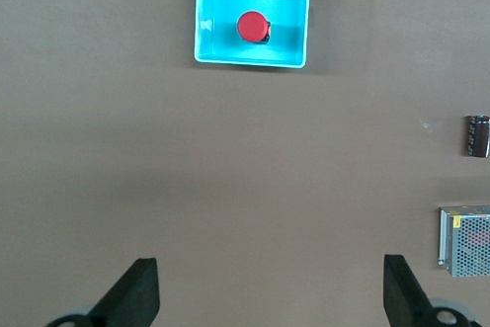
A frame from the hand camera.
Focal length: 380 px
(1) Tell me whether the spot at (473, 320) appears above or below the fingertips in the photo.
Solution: below
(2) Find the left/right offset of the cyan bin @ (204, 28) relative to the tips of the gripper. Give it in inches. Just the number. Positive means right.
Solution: -4.6
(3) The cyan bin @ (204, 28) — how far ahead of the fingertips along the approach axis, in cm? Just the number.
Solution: 36.6
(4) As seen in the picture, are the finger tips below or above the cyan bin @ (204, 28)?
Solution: below
